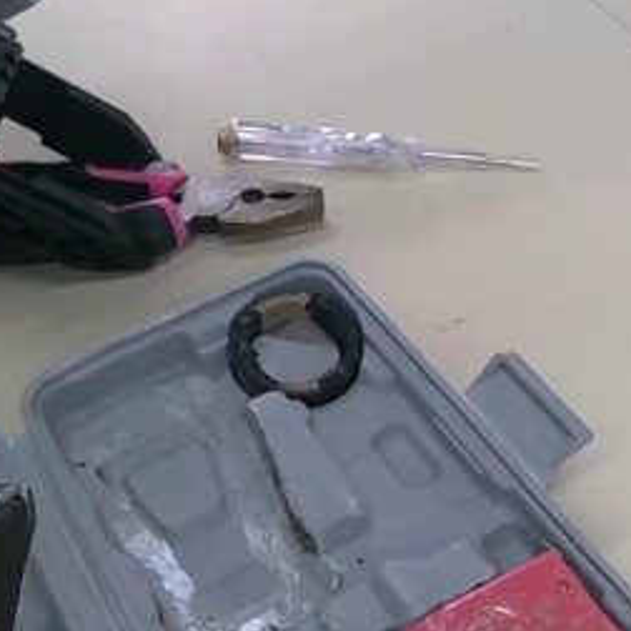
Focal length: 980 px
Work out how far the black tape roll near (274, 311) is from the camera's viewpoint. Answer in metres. 0.330 m.
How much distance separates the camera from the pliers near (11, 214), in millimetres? 341 mm.
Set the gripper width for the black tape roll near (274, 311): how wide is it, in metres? 0.044 m.
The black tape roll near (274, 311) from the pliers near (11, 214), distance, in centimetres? 9.9 cm.
